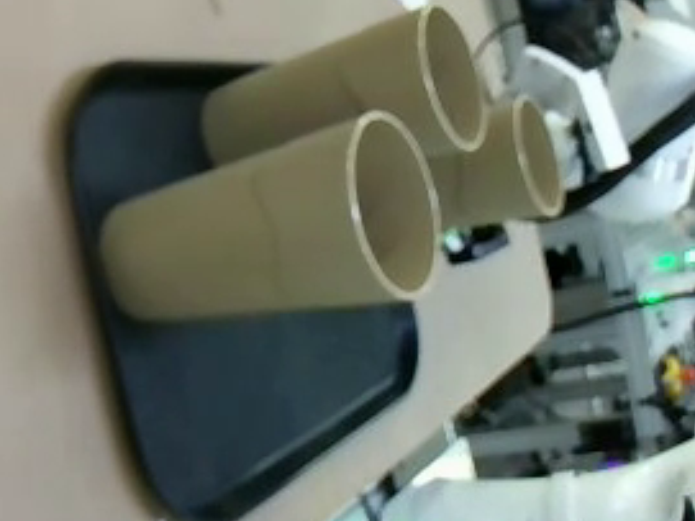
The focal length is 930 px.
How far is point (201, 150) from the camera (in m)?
0.56
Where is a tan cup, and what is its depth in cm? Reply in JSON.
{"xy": [324, 222], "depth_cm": 38.9}
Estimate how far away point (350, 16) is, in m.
0.79
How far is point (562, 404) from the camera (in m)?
2.69
